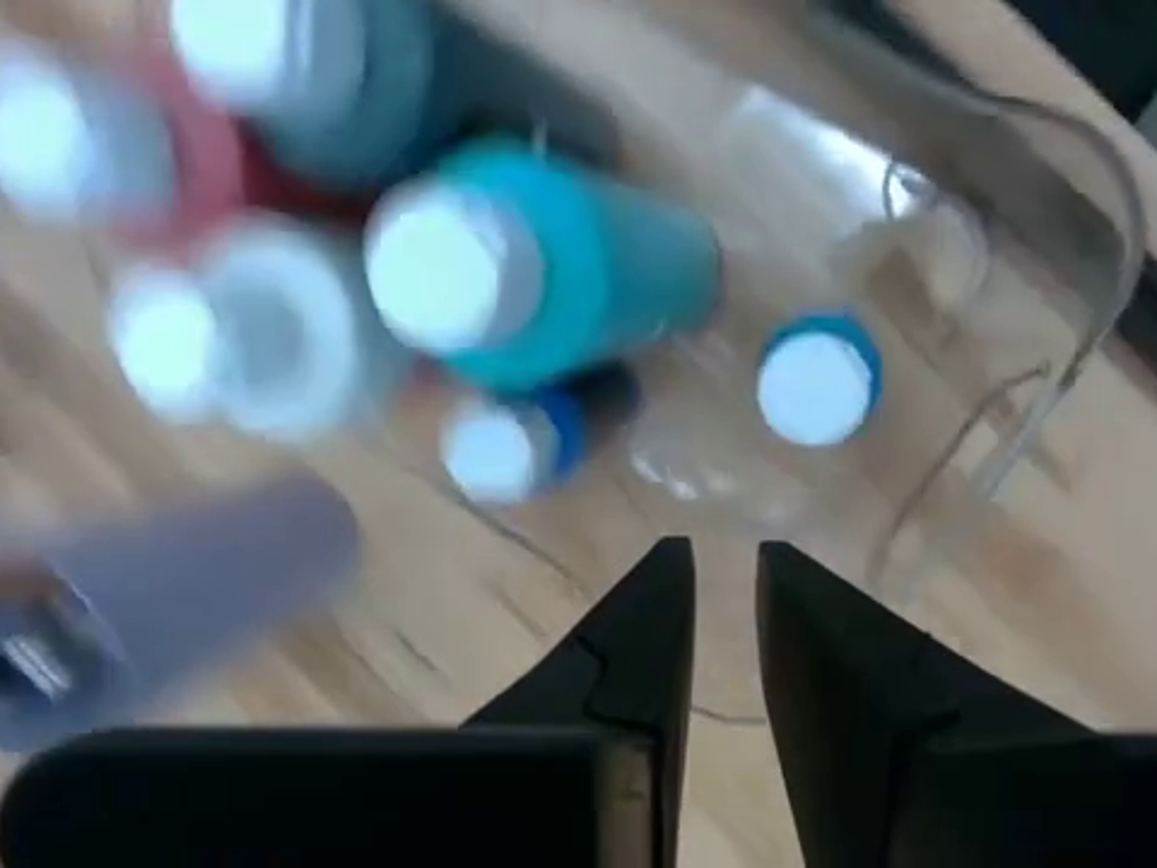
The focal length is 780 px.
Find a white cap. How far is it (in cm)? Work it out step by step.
Location: (454, 256)
Endpoints: (367, 268), (543, 268)
Span in the image = 543 - 367 = 176 px
True span ~ 3.4 cm
Depth = focal length * true span / span in the image = 780 * 3.4 / 176 = 15.1 cm
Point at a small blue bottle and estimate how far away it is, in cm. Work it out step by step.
Location: (541, 268)
Endpoints: (492, 389), (581, 170)
Span in the image = sqrt((581 - 492)**2 + (389 - 170)**2) = 236 px
True span ~ 5.3 cm
Depth = focal length * true span / span in the image = 780 * 5.3 / 236 = 17.5 cm
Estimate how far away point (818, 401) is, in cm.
19.4
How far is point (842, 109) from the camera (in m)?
0.27
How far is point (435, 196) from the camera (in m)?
0.15
